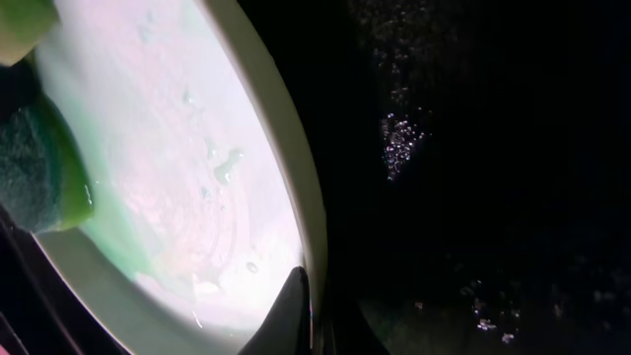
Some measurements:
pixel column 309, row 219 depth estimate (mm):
85
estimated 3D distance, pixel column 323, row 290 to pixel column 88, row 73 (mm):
120
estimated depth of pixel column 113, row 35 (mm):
107
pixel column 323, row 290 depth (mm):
83
